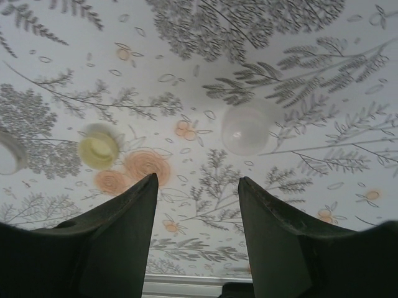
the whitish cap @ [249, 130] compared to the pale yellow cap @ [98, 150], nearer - The whitish cap.
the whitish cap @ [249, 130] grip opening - 3 cm.
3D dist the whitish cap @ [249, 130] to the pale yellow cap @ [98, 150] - 12 cm.
